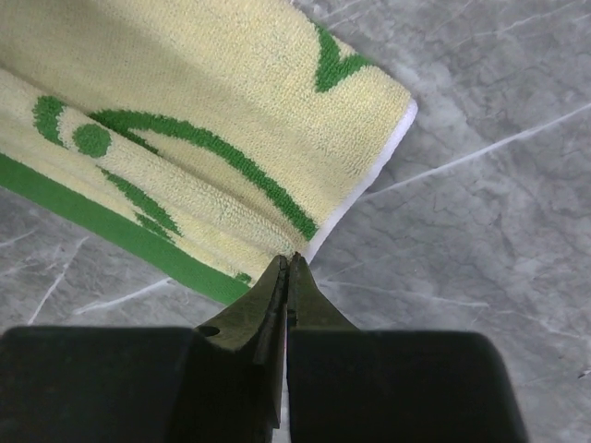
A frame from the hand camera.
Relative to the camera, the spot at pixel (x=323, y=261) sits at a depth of 7.3in.
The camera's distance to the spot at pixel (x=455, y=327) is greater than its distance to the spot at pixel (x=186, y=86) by 2.1in.
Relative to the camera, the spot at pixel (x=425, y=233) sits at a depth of 7.1in.
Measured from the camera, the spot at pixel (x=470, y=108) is 6.3in away.
